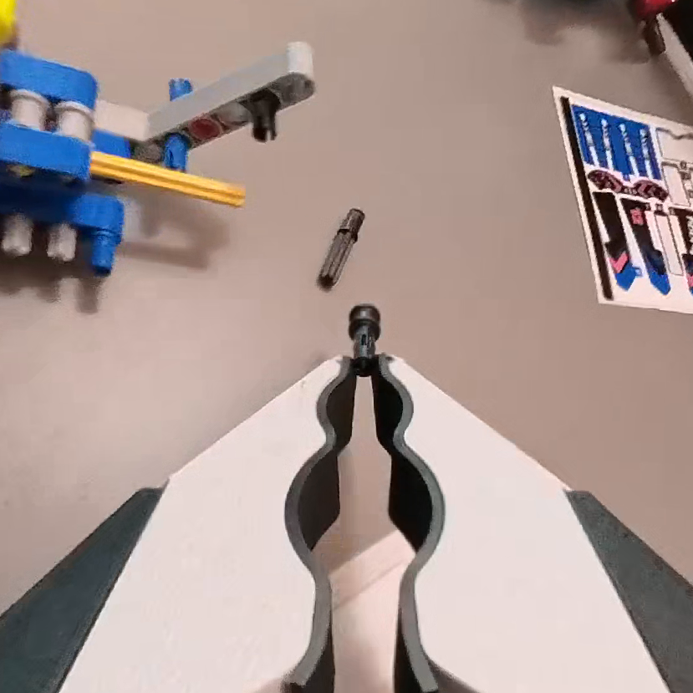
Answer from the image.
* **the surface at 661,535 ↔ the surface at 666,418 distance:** 0.040 metres
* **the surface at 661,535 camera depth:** 0.200 metres
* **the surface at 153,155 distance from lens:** 0.163 metres
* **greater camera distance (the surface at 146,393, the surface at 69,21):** The surface at 69,21
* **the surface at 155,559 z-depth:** 0.081 metres
